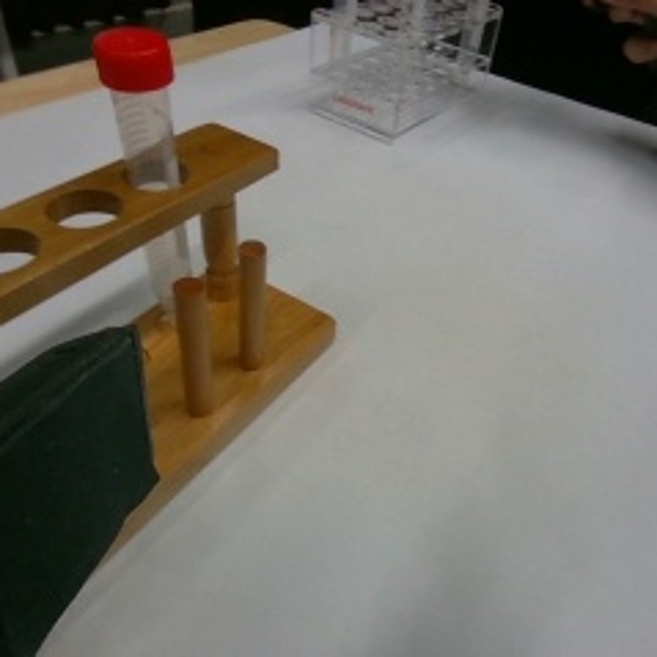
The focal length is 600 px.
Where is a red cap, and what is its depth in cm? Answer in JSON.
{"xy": [130, 48], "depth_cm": 16.6}
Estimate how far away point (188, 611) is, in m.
0.183
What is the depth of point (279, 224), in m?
0.347
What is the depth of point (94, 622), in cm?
17.8
